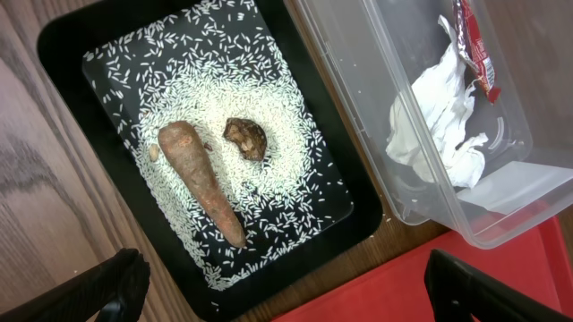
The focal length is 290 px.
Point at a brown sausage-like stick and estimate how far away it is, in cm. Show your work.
Position in the image: (180, 141)
Edges: (170, 124), (230, 242)
Span in the image = √((230 - 170)² + (242 - 124)²) = 132 px
Actual span ≈ 11.5 cm
Depth = focal length × actual span / span in the image = 290 × 11.5 / 132 = 25.3 cm
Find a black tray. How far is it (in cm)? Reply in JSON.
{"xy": [74, 34], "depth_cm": 22.6}
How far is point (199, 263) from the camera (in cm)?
27.2
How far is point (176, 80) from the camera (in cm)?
26.1
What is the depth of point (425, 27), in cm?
30.4
